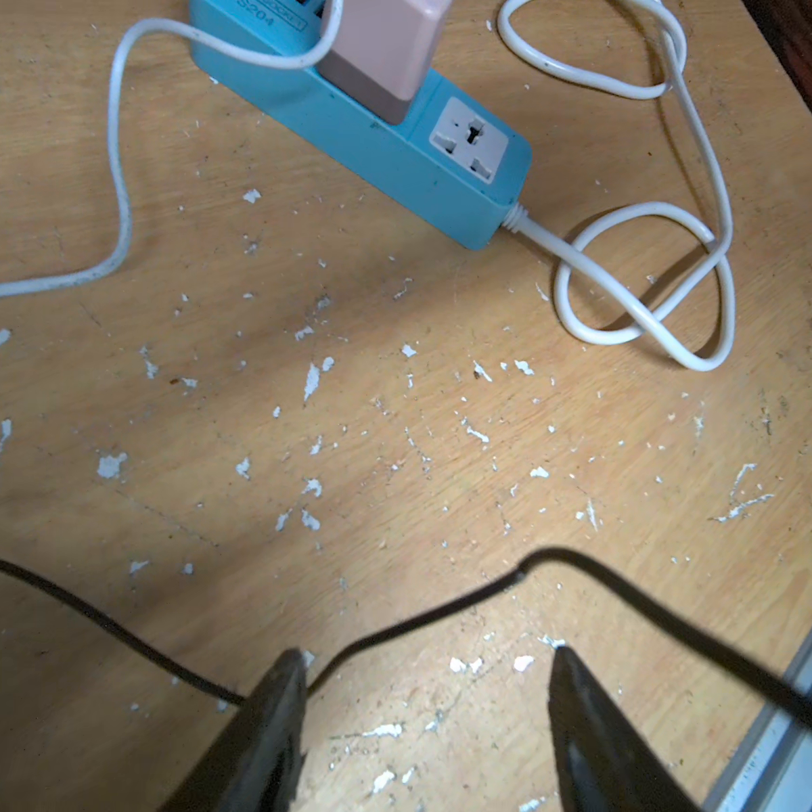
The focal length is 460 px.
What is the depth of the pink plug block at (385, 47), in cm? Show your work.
Actual size ≈ 3.6 cm
Edges: (340, 29), (430, 66)
Apparent size = √((430 - 340)² + (66 - 29)²) = 97 px
Distance from the camera = focal length × actual size / apparent size = 460 × 3.6 / 97 = 17.1 cm
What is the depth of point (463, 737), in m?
0.168
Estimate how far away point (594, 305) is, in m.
0.255
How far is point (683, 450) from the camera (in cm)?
25.3
